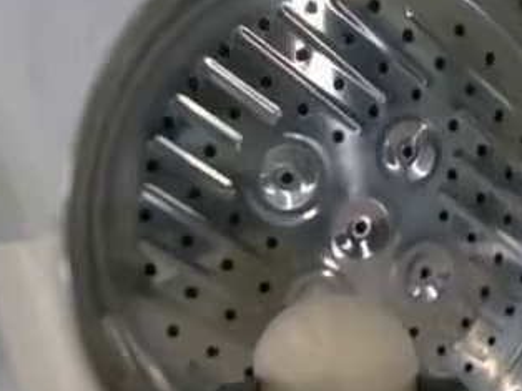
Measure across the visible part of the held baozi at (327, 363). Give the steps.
Real size ≈ 7.1 cm
Edge pixels: (255, 363), (418, 363)
Size in pixels = 418 − 255 = 163 px
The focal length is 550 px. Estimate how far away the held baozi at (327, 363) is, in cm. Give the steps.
Depth = focal length × real size / size in pixels = 550 × 7.1 / 163 = 24.0 cm
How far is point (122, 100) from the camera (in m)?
0.250
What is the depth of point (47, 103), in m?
0.386
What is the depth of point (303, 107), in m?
0.296
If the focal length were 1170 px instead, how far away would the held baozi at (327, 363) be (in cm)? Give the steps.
Depth = focal length × real size / size in pixels = 1170 × 7.1 / 163 = 51.0 cm
